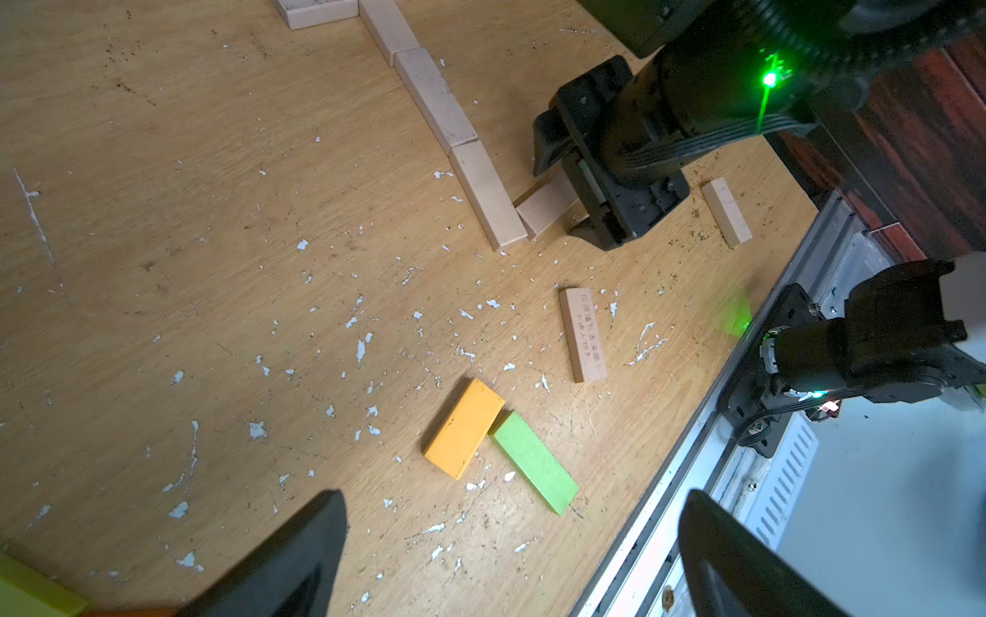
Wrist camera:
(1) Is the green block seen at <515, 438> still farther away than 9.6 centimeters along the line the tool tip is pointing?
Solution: yes
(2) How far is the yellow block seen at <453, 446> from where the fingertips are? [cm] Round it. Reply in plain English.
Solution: 15 centimeters in a straight line.
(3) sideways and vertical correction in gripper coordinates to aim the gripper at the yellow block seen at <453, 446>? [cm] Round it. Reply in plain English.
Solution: Move 3 centimeters left and 9 centimeters down.
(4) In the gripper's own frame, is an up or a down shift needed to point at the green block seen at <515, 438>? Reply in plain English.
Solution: It's down in the gripper's frame.
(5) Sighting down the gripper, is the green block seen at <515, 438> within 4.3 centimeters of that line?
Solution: no
